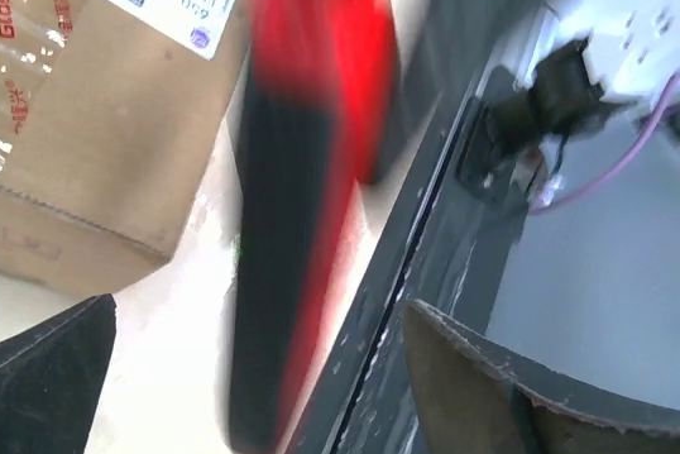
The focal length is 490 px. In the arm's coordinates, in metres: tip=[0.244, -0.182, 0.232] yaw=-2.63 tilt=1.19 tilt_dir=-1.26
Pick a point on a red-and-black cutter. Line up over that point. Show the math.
Red-and-black cutter: pixel (324, 58)
Going straight down, the gripper lands at: (122, 347)
Gap right in the image: about -0.027 m, ignoring height (the point only appears right of the landing spot because of the viewpoint)
Gap up in the image: about 0.025 m
Image right, in the arm's axes = (cos(yaw), sin(yaw)) = (cos(-2.63), sin(-2.63)) = (-0.872, -0.490)
Image up, in the arm's axes = (-sin(yaw), cos(yaw)) = (0.490, -0.872)
Move = gap right * image right + gap up * image up = -0.027 * (-0.872, -0.490) + 0.025 * (0.490, -0.872) = (0.036, -0.009) m
New position = tip + move = (0.244, -0.182) + (0.036, -0.009) = (0.280, -0.191) m
Length of the move = sqrt(0.036^2 + (-0.009)^2) = 0.037 m
Lined up already (within 0.02 m)? 0.037 >= 0.02, so no
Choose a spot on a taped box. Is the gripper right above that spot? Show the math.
Taped box: pixel (46, 127)
Going straight down, the gripper lands at: (122, 347)
Gap right in the image: about -0.064 m
Gap up in the image: about 0.059 m
Image right, in the arm's axes = (cos(yaw), sin(yaw)) = (cos(-2.63), sin(-2.63)) = (-0.872, -0.490)
Image up, in the arm's axes = (-sin(yaw), cos(yaw)) = (0.490, -0.872)
Move = gap right * image right + gap up * image up = -0.064 * (-0.872, -0.490) + 0.059 * (0.490, -0.872) = (0.085, -0.020) m
New position = tip + move = (0.244, -0.182) + (0.085, -0.020) = (0.329, -0.202) m
Length of the move = sqrt(0.085^2 + (-0.020)^2) = 0.087 m
Lined up (within 0.02 m)? 0.087 >= 0.02, so no
